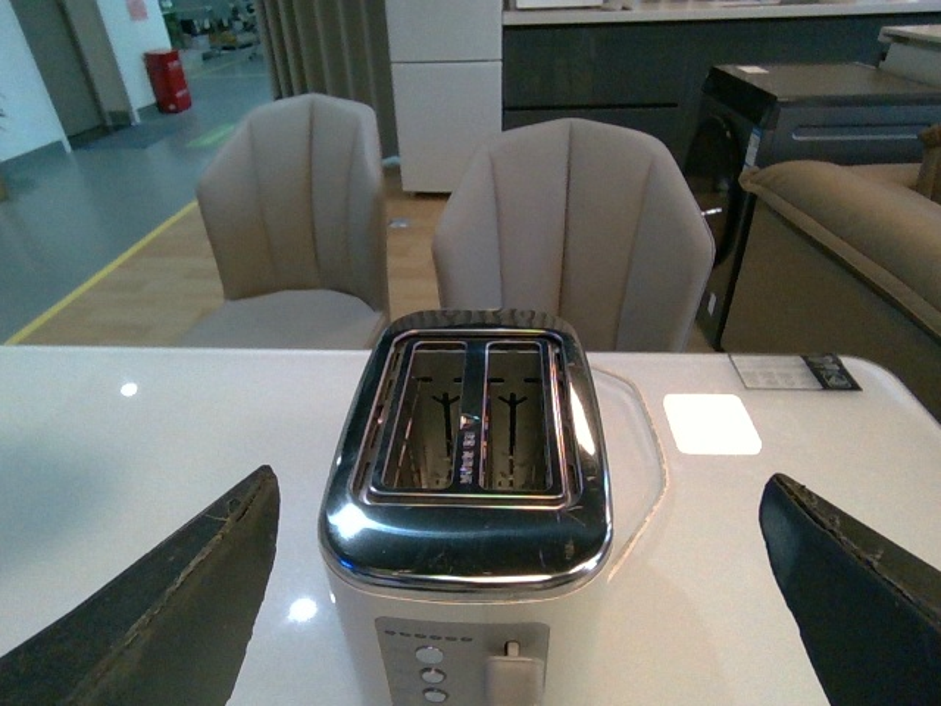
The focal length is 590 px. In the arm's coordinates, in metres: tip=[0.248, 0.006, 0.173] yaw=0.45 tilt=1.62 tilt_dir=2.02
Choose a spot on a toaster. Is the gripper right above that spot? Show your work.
Toaster: at (468, 537)
Where the gripper would land: below the picture
Offset right in the picture: about -0.014 m
Offset up in the picture: about 0.131 m
Picture right, in the arm's axes = (cos(yaw), sin(yaw)) = (cos(0.45), sin(0.45)) = (0.900, 0.435)
Picture up, in the arm's axes = (-sin(yaw), cos(yaw)) = (-0.435, 0.900)
Move = offset right * picture right + offset up * picture up = -0.014 * (0.900, 0.435) + 0.131 * (-0.435, 0.900) = (-0.070, 0.112) m
Goal = tip + move = (0.248, 0.006) + (-0.070, 0.112) = (0.178, 0.118) m
Length of the move = sqrt((-0.070)^2 + 0.112^2) = 0.132 m
Lined up (within 0.02 m)? 0.132 >= 0.02, so no
